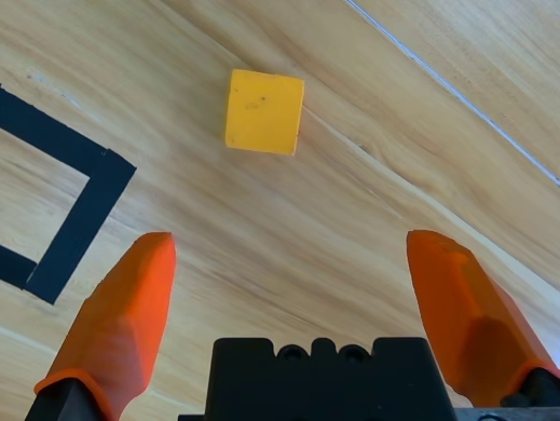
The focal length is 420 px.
**Question:** The yellow cube near (x=264, y=111) — depth?
**Answer:** 22.4 cm

**Question:** is the camera less than 50 cm away from the surface at (x=247, y=266)
Reply YES or NO.
**Answer:** YES

**Question:** From the camera, how far is the surface at (x=41, y=338)?
**Answer:** 26.3 cm

